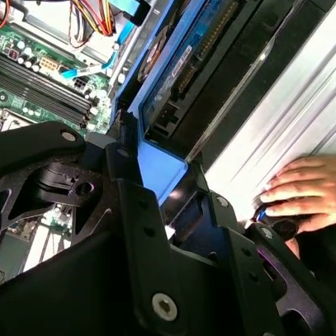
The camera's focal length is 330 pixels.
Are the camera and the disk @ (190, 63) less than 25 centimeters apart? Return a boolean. True
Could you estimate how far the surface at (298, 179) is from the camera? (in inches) 18.4 inches.
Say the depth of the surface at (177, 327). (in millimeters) 63 millimeters.
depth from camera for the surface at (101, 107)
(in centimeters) 39.8 centimeters.
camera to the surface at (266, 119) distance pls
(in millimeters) 452 millimeters.
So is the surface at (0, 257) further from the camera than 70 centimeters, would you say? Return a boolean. False
